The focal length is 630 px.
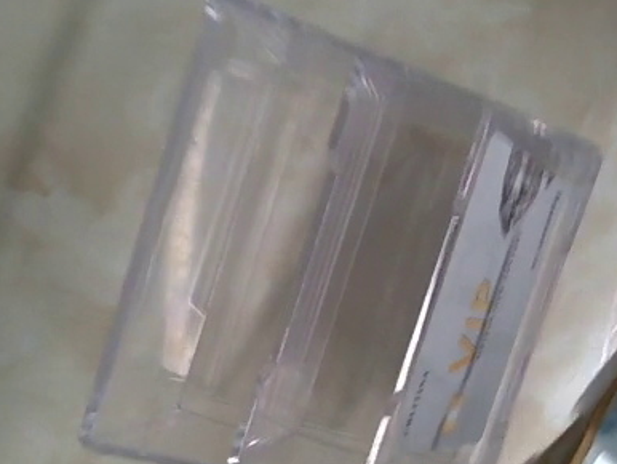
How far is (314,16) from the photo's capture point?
0.199m

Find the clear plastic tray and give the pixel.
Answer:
(245,261)

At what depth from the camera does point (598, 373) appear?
0.668ft

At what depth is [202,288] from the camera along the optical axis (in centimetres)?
19.9

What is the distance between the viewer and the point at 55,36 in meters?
0.197

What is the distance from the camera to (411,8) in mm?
200

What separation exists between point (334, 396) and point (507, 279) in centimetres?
6.7

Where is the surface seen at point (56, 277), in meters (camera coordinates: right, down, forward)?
(-0.077, 0.014, 0.198)

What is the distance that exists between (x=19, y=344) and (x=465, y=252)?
13.9 centimetres

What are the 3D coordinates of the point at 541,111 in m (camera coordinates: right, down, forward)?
(0.075, -0.039, 0.202)

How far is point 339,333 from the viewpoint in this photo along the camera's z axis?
20.1 cm

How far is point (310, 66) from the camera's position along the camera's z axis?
199 mm

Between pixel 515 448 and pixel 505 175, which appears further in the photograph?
pixel 515 448

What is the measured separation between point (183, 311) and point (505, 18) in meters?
0.138

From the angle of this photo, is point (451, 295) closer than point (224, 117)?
Yes

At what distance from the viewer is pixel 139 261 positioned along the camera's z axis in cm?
19.8

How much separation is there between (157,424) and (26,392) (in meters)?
0.042
